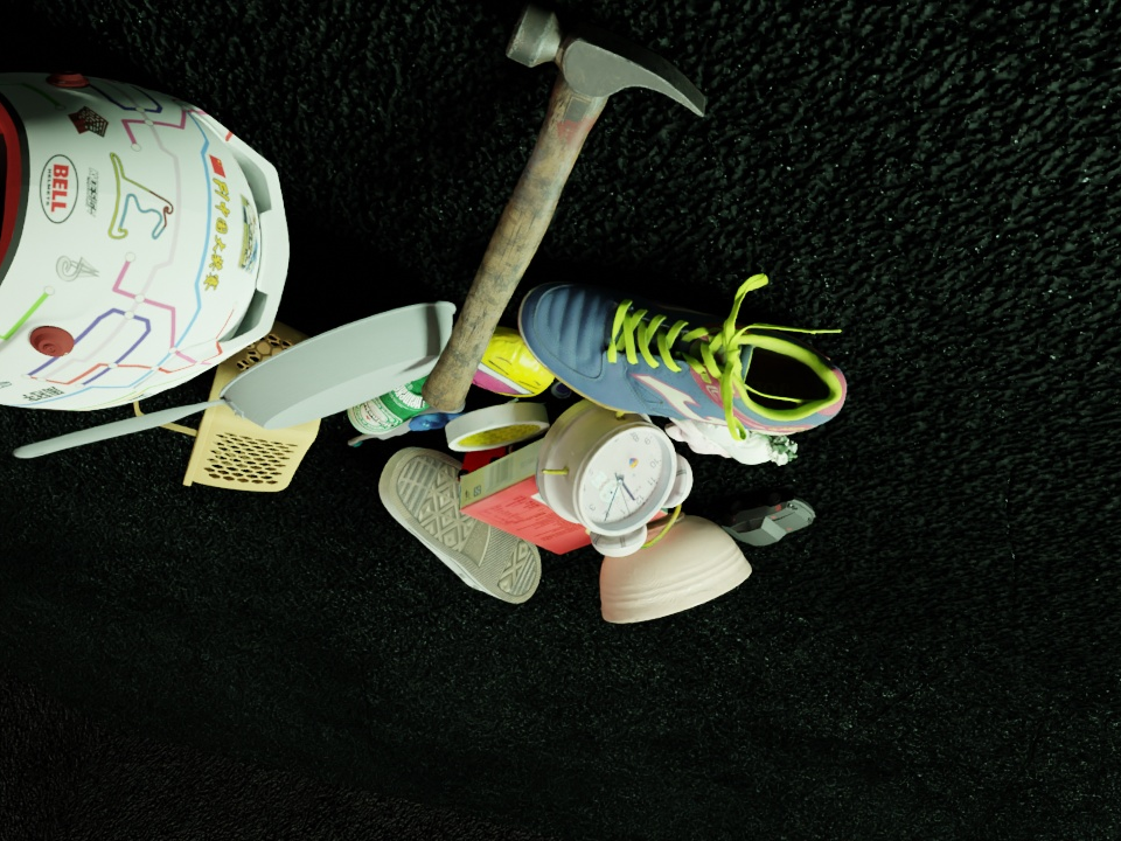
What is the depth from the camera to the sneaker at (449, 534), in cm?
117.3
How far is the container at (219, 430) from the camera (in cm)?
101.1
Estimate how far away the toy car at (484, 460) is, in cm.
105.7
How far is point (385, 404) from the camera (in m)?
0.969
